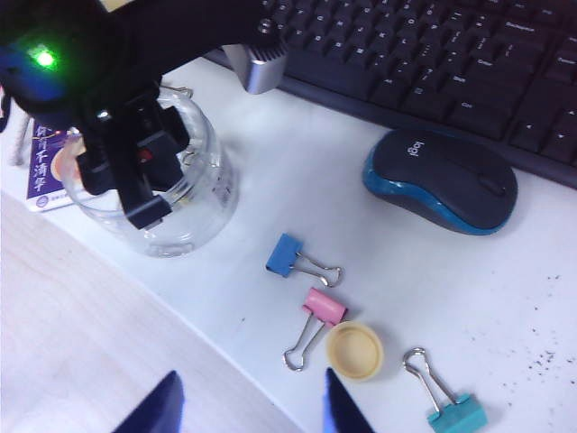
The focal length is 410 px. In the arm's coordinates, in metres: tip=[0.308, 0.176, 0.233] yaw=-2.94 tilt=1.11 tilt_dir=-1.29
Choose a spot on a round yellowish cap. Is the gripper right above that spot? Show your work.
Round yellowish cap: pixel (355, 352)
Going straight down, the gripper lands at: (321, 431)
Offset right in the picture ≈ 0.021 m
Offset up in the picture ≈ 0.040 m
Picture right, in the arm's axes = (cos(yaw), sin(yaw)) = (cos(-2.94), sin(-2.94)) = (-0.980, -0.200)
Picture up, in the arm's axes = (-sin(yaw), cos(yaw)) = (0.200, -0.980)
Move = offset right × picture right + offset up × picture up = 0.021 × (-0.980, -0.200) + 0.040 × (0.200, -0.980) = (-0.013, -0.043) m
New position = tip + move = (0.308, 0.176) + (-0.013, -0.043) = (0.295, 0.133) m
Distance to move = √((-0.013)² + (-0.043)²) = 0.045 m
Lined up (within 0.02 m)? 0.045 ≥ 0.02, so no
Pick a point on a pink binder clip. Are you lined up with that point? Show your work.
Pink binder clip: pixel (319, 306)
Going straight down, the gripper lands at: (321, 431)
Offset right in the picture ≈ 0.001 m
Offset up in the picture ≈ 0.066 m
Picture right, in the arm's axes = (cos(yaw), sin(yaw)) = (cos(-2.94), sin(-2.94)) = (-0.980, -0.200)
Picture up, in the arm's axes = (-sin(yaw), cos(yaw)) = (0.200, -0.980)
Move = offset right × picture right + offset up × picture up = 0.001 × (-0.980, -0.200) + 0.066 × (0.200, -0.980) = (0.012, -0.065) m
New position = tip + move = (0.308, 0.176) + (0.012, -0.065) = (0.320, 0.111) m
Distance to move = √(0.012² + (-0.065)²) = 0.066 m
Lined up (within 0.02 m)? 0.066 ≥ 0.02, so no
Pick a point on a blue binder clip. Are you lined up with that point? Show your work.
Blue binder clip: pixel (287, 252)
Going straight down, the gripper lands at: (321, 431)
Offset right in the picture ≈ -0.020 m
Offset up in the picture ≈ 0.103 m
Picture right, in the arm's axes = (cos(yaw), sin(yaw)) = (cos(-2.94), sin(-2.94)) = (-0.980, -0.200)
Picture up, in the arm's axes = (-sin(yaw), cos(yaw)) = (0.200, -0.980)
Move = offset right × picture right + offset up × picture up = -0.020 × (-0.980, -0.200) + 0.103 × (0.200, -0.980) = (0.040, -0.097) m
New position = tip + move = (0.308, 0.176) + (0.040, -0.097) = (0.348, 0.079) m
Distance to move = √(0.040² + (-0.097)²) = 0.105 m
Lined up (within 0.02 m)? 0.105 ≥ 0.02, so no
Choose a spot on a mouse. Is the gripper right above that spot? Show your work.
Mouse: pixel (447, 179)
Going straight down, the gripper lands at: (321, 431)
Offset right in the picture ≈ 0.083 m
Offset up in the picture ≈ 0.132 m
Picture right, in the arm's axes = (cos(yaw), sin(yaw)) = (cos(-2.94), sin(-2.94)) = (-0.980, -0.200)
Picture up, in the arm's axes = (-sin(yaw), cos(yaw)) = (0.200, -0.980)
Move = offset right × picture right + offset up × picture up = 0.083 × (-0.980, -0.200) + 0.132 × (0.200, -0.980) = (-0.055, -0.146) m
New position = tip + move = (0.308, 0.176) + (-0.055, -0.146) = (0.253, 0.030) m
Distance to move = √((-0.055)² + (-0.146)²) = 0.156 m
Lined up (within 0.02 m)? 0.156 ≥ 0.02, so no
